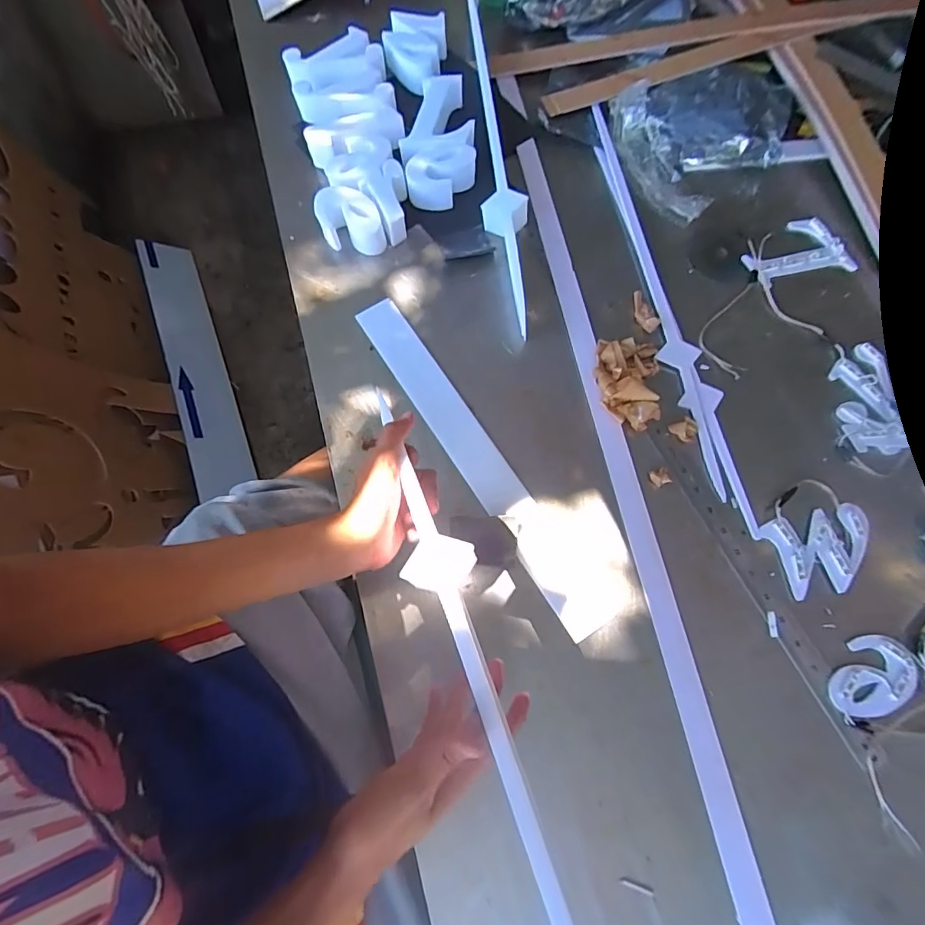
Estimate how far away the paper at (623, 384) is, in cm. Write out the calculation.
Edge pixels: (630, 337), (631, 429)
Physical size: about 10.2 cm
Size in the image = sqrt((631 - 630)^2 + (429 - 337)^2) = 92 px
Focal length: about 490 px
Distance = focal length * physical size / size in the image = 490 * 10.2 / 92 = 54.3 cm
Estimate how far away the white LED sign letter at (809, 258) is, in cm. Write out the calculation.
Edge pixels: (741, 261), (842, 243)
Physical size: about 13.1 cm
Size in the image = sqrt((842 - 741)^2 + (261 - 243)^2) = 103 px
Distance = focal length * physical size / size in the image = 490 * 13.1 / 103 = 62.3 cm
